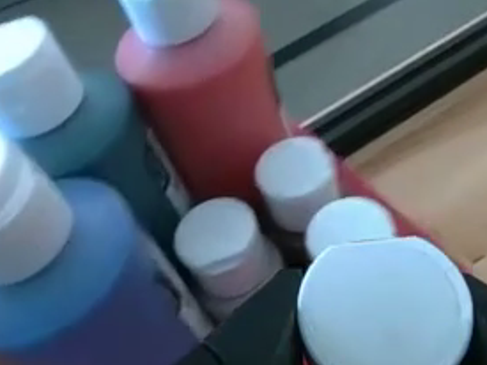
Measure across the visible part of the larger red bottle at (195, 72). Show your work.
Physical size ~ 4.5 cm
Edge pixels: (131, 89), (266, 54)
Size in the image = sqrt((266 - 131)**2 + (89 - 54)**2) = 139 px
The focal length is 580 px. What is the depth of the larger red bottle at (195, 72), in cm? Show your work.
Distance from the camera = focal length * physical size / size in the image = 580 * 4.5 / 139 = 18.8 cm
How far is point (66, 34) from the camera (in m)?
2.02
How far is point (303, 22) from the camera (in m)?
1.83
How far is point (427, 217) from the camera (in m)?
0.29
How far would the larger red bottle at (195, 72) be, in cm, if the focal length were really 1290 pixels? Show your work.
Distance from the camera = focal length * physical size / size in the image = 1290 * 4.5 / 139 = 41.8 cm
